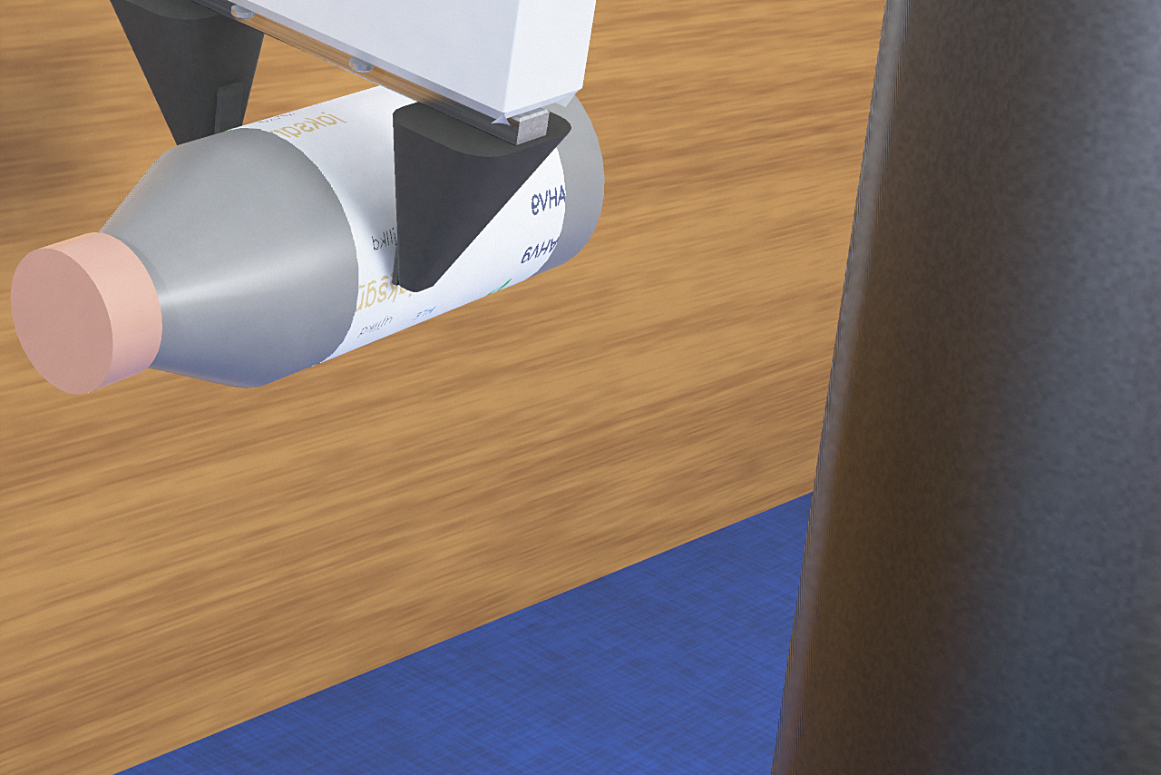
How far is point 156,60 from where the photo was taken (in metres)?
0.533

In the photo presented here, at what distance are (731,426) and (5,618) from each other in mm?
392

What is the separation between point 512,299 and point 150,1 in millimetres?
353

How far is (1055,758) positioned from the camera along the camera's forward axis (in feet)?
0.673

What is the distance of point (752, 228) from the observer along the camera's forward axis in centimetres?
99.0

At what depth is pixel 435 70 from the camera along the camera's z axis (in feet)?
1.589

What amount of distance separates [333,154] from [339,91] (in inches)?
9.74

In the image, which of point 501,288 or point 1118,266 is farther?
point 501,288

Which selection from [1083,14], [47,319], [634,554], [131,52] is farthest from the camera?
[634,554]

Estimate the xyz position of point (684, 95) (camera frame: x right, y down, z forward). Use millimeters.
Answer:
(39, -109, 916)

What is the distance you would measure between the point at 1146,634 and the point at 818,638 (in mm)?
37

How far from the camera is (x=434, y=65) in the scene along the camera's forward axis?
0.484 meters

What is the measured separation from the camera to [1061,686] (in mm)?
204

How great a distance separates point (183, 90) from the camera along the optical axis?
53.4 centimetres

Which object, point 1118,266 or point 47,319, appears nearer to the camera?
point 1118,266

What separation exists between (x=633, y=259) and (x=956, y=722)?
720 mm

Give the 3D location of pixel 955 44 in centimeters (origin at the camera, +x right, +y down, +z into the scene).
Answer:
(3.2, -2.9, 20.9)

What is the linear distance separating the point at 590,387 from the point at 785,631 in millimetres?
129

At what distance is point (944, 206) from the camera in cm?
21.0

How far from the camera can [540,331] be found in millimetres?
893

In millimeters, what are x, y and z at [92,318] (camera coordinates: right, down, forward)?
(-95, -14, 479)

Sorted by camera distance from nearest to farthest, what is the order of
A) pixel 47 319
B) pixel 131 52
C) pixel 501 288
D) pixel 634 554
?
pixel 47 319, pixel 501 288, pixel 131 52, pixel 634 554
